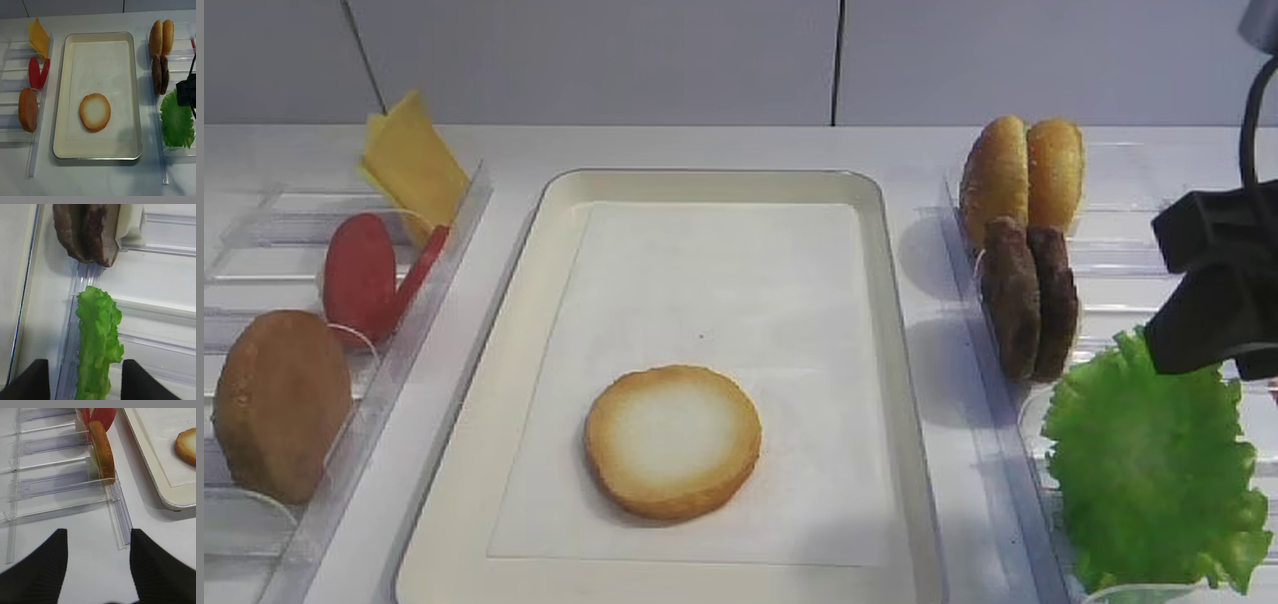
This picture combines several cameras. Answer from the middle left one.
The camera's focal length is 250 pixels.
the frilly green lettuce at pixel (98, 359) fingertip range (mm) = 24
